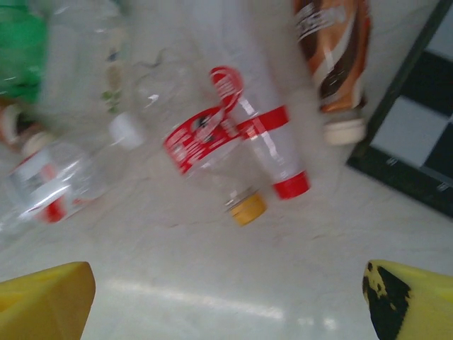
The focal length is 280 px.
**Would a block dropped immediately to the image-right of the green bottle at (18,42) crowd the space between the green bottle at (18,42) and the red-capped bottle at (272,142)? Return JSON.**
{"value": "yes"}

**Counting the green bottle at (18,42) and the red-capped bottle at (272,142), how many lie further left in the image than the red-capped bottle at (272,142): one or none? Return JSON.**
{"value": "one"}

